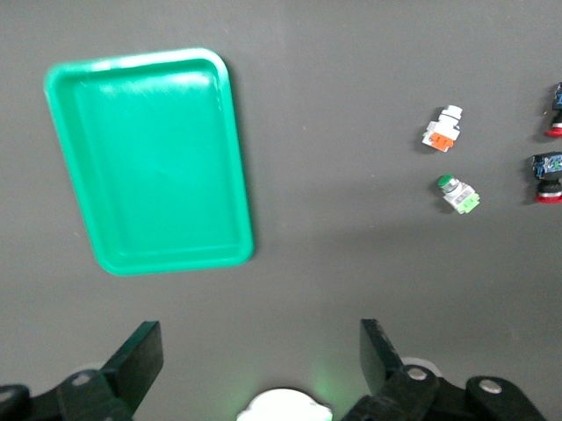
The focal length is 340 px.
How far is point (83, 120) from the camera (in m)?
0.52
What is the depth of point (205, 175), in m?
0.55
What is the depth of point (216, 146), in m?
0.53
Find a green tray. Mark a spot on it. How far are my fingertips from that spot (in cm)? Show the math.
Where the fingertips would meet: at (262, 342), depth: about 16.4 cm
Green tray: at (145, 123), depth: about 52.0 cm
Forward = object depth - fingertip depth = 52.0 - 16.4 = 35.6 cm
Right of the fingertips: about -20.2 cm
Down from the fingertips: about -20.2 cm
Straight-line distance = sqrt(forward^2 + right^2 + down^2) = sqrt(35.6^2 + (-20.2)^2 + (-20.2)^2) = 45.6 cm
